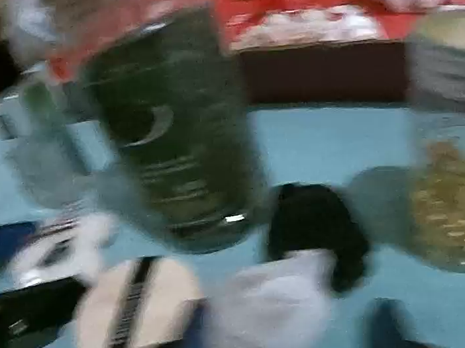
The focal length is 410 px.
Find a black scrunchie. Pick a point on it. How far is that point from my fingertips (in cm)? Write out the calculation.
Where the fingertips would meet: at (293, 317), depth ≈ 12.9 cm
Black scrunchie: at (322, 224), depth ≈ 12.8 cm
Forward = object depth - fingertip depth = 12.8 - 12.9 = -0.1 cm
Right of the fingertips ≈ 0.9 cm
Down from the fingertips ≈ -3.1 cm
Distance = √(forward² + right² + down²) = √((-0.1)² + 0.9² + (-3.1)²) = 3.2 cm
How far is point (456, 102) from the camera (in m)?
0.095
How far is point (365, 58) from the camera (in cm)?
19.4
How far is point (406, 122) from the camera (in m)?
0.203
